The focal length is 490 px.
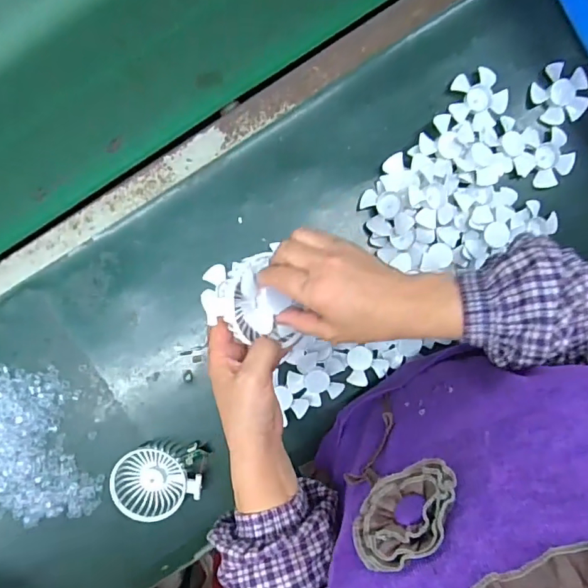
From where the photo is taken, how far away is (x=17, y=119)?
0.613 metres

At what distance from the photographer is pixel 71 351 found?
24.21 inches

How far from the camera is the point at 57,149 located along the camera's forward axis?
0.619m

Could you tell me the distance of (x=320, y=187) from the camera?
0.623 meters

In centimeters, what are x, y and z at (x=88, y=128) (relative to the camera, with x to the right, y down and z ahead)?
(-25.0, -19.9, 62.2)

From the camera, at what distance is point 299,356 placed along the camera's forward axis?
599 mm

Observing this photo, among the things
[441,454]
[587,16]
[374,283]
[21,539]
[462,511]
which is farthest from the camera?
[21,539]

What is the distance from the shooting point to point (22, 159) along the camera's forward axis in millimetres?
615

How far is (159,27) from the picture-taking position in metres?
0.625

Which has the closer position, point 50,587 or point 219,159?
point 219,159

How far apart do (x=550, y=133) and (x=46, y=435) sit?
0.736 metres

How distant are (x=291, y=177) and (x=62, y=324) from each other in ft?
1.107

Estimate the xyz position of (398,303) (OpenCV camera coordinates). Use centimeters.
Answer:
(8.4, 0.8, 38.9)

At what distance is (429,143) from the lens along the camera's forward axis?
1.951 feet

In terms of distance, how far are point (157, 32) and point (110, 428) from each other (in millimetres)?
492

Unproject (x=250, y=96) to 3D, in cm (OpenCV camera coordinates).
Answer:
(-5.2, -24.1, 62.5)

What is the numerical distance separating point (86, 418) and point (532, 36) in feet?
2.406

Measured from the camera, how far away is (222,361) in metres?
0.423

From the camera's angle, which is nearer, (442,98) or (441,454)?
(441,454)

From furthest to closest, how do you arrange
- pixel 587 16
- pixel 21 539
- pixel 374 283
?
pixel 21 539, pixel 587 16, pixel 374 283

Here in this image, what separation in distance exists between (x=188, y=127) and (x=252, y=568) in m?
0.504

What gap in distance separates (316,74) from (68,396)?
0.503 meters

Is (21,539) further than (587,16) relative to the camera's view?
Yes
